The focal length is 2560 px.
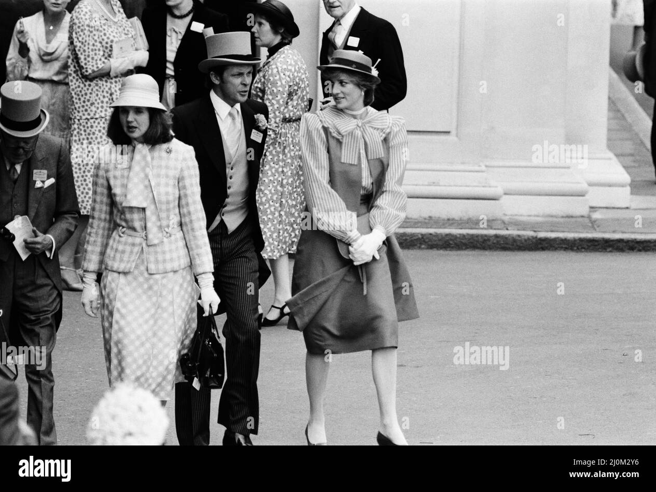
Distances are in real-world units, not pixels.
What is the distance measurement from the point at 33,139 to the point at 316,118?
5.23 ft

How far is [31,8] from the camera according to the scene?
24.5 meters

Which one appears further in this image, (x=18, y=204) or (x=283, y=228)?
(x=283, y=228)

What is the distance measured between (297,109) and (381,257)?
460cm

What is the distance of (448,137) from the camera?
25062mm

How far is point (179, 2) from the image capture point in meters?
19.2

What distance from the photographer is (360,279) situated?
1289 centimetres

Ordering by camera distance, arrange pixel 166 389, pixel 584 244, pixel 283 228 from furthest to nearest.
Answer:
pixel 584 244 → pixel 283 228 → pixel 166 389

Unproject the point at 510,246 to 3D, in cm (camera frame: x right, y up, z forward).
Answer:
(170, 0, 2381)

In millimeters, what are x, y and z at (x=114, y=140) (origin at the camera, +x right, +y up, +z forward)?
(-994, 492, 11938)

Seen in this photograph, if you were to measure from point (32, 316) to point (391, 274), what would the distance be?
1925 millimetres

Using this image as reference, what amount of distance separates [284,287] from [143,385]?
664cm

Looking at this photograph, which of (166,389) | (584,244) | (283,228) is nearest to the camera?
(166,389)

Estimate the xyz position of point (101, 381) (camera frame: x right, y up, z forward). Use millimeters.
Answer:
(-1376, -823, 15547)

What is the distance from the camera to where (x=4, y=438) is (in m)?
6.27

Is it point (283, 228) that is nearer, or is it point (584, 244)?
point (283, 228)

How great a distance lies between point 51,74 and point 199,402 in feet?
26.7

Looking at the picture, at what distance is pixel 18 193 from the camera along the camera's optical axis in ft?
40.9

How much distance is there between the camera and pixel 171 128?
40.0 feet

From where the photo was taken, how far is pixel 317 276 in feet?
42.5

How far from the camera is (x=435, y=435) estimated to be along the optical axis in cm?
1352

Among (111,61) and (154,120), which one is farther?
(111,61)
